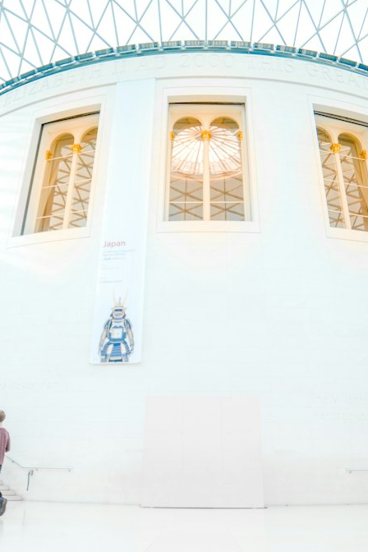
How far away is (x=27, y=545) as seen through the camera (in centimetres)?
803

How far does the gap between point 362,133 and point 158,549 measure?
22.2 m

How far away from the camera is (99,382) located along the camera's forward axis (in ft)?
64.1

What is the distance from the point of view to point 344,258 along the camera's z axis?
68.0ft

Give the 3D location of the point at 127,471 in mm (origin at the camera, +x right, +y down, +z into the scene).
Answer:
(-1792, 6217, 18499)

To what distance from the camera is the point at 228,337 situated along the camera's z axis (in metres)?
19.4

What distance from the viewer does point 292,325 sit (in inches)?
769

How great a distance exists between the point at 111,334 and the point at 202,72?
41.7ft

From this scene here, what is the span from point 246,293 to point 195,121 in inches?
366

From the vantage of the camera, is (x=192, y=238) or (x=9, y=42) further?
(x=9, y=42)

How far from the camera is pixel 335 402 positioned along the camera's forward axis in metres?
18.9

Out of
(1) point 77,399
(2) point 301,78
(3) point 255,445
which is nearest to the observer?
(3) point 255,445

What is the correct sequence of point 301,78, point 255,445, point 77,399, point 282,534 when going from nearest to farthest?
point 282,534 → point 255,445 → point 77,399 → point 301,78

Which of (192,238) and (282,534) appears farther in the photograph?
(192,238)

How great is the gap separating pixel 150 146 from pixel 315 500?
14.6 m

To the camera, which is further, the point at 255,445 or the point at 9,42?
the point at 9,42

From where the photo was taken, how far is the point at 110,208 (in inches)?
825

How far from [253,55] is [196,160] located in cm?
902

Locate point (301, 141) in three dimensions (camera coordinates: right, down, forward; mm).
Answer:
(5350, -6159, 22144)

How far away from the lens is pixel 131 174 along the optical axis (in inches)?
842

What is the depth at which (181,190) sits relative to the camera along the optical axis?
1352 inches

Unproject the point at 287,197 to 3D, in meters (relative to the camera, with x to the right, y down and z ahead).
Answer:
(4.40, -3.42, 21.05)

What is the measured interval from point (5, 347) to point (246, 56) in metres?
16.8
